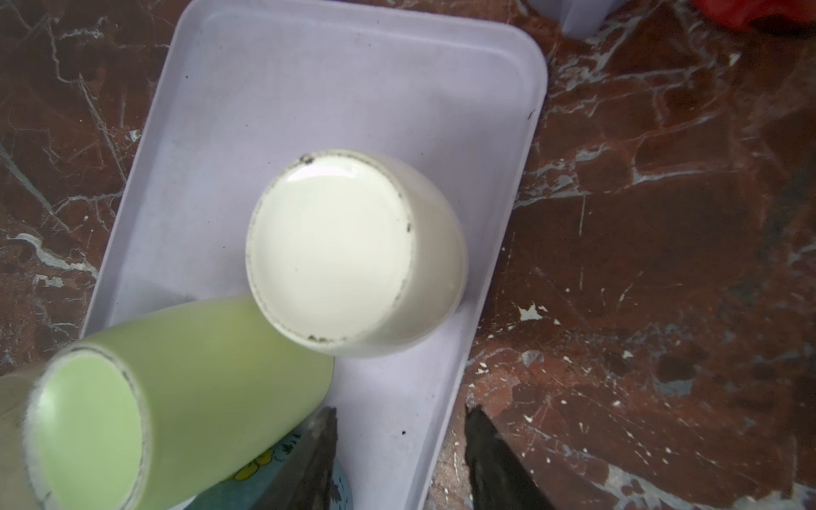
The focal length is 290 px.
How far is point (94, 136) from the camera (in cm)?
25.0
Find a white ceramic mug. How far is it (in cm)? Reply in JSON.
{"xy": [358, 252], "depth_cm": 7.8}
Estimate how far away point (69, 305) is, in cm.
24.3
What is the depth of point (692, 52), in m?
0.157
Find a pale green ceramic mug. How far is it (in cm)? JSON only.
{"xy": [162, 400], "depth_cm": 9.4}
